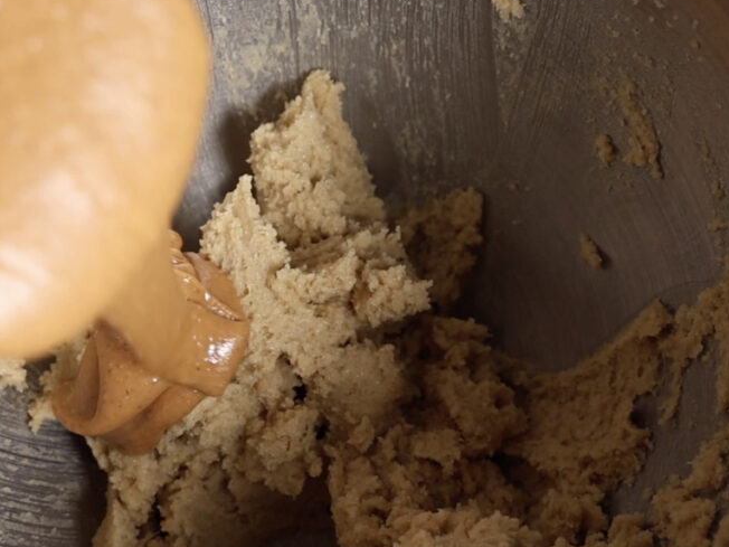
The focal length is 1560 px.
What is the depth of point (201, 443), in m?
0.361
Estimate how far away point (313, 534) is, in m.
0.376
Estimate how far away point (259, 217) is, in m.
0.367
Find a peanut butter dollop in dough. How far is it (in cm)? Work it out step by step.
Location: (144, 390)
Endpoints: (79, 432), (238, 294)
Size in pixels = √((238 - 79)² + (432 - 294)²) = 211 px
True size ≈ 4.6 cm
Depth = focal length · true size / size in pixels = 1560 · 4.6 / 211 = 34.0 cm
